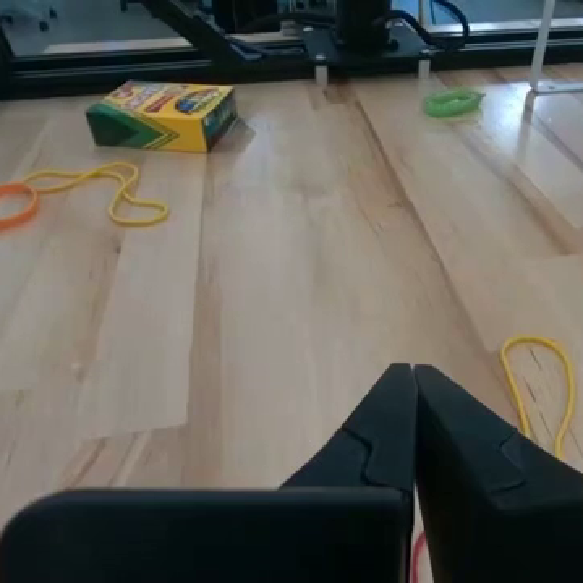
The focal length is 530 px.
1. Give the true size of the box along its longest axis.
Roughly 11.2 centimeters
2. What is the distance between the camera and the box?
Roughly 40.0 centimeters
